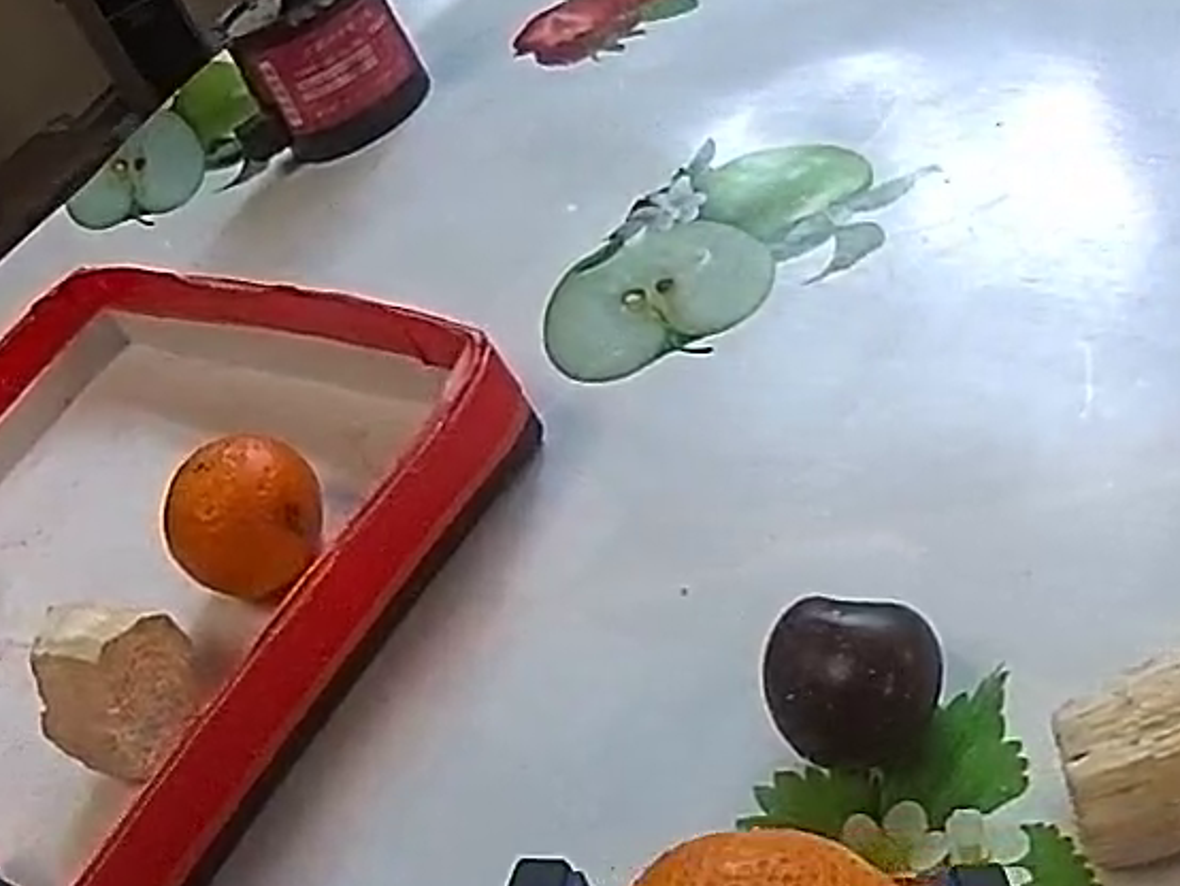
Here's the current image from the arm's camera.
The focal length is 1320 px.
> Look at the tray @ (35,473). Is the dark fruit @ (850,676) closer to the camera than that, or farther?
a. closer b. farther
a
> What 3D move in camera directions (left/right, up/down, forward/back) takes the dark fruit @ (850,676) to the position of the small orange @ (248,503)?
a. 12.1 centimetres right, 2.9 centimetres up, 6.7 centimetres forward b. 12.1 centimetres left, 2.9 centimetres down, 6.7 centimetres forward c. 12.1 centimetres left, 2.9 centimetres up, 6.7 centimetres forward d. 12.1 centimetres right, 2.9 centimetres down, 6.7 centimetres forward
c
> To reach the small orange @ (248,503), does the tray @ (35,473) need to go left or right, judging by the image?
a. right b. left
a
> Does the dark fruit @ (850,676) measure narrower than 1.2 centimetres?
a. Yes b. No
b
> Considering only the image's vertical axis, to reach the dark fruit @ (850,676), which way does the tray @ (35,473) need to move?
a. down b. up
a
